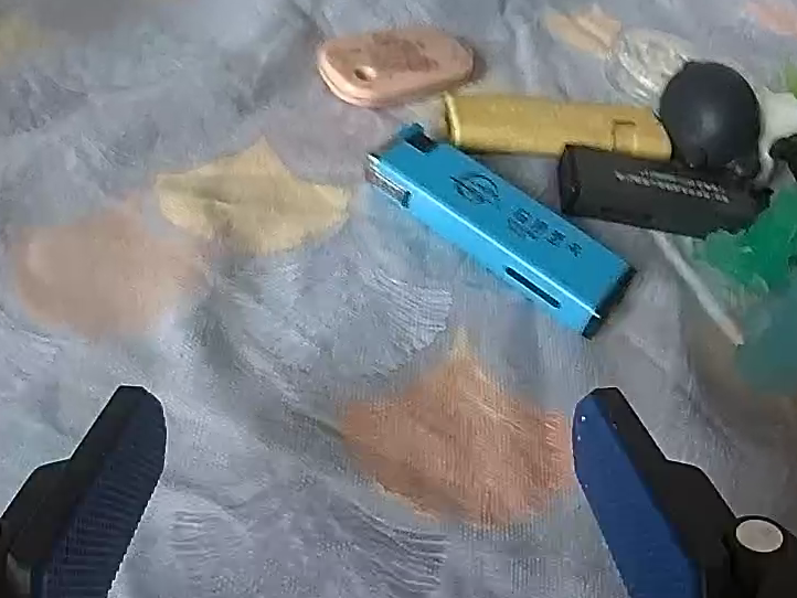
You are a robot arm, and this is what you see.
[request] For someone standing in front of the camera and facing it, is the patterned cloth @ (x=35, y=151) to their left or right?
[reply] right
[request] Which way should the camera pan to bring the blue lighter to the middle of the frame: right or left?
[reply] right
